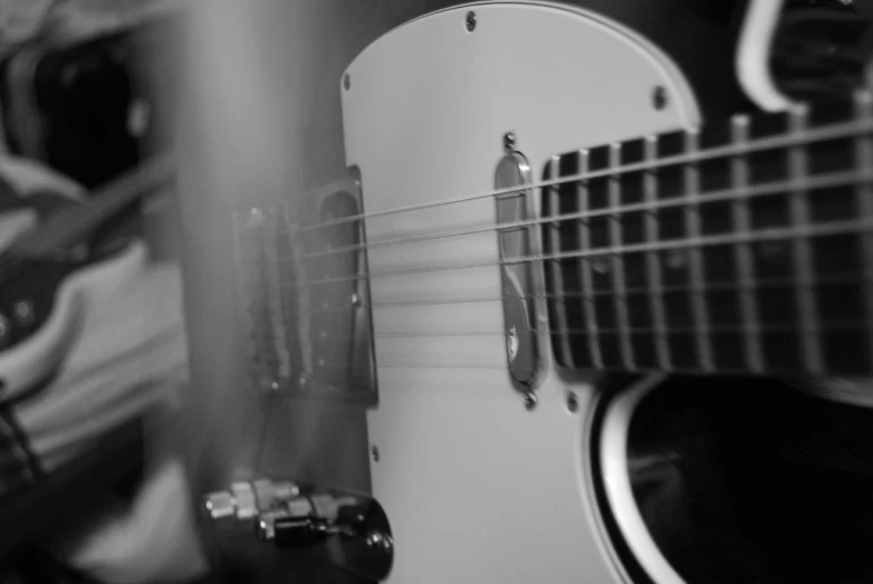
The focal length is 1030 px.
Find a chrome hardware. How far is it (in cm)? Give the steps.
Location: (517, 271)
Edge pixels: (510, 133), (528, 405)
Apparent size = sqrt((528 - 510)^2 + (405 - 133)^2) = 273 px
Real size ≈ 7.5 cm
Distance = focal length * real size / apparent size = 1030 * 7.5 / 273 = 28.3 cm
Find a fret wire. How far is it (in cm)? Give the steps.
Location: (803, 242)
Edge pixels: (794, 106), (814, 372)
Apparent size = sqrt((814 - 794)^2 + (372 - 106)^2) = 267 px
Real size ≈ 5.6 cm
Distance = focal length * real size / apparent size = 1030 * 5.6 / 267 = 21.6 cm
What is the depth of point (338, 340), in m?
0.348
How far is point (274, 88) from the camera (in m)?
0.383
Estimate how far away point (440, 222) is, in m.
0.307
